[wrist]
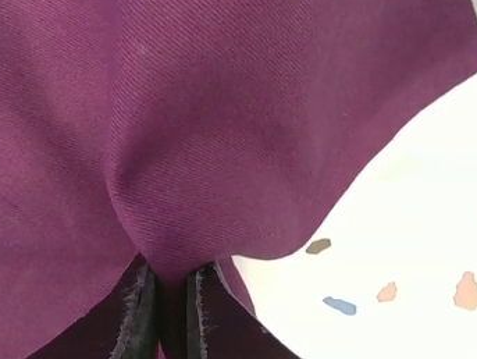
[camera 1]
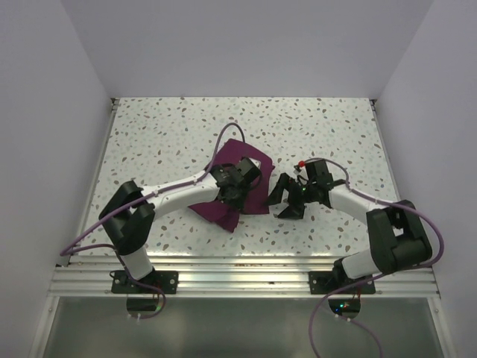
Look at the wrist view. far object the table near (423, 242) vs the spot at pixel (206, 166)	The table near (423, 242).
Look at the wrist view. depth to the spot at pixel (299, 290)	22.4cm.
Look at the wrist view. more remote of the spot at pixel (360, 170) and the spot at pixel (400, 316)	The spot at pixel (400, 316).
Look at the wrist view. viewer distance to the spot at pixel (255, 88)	12.7cm.
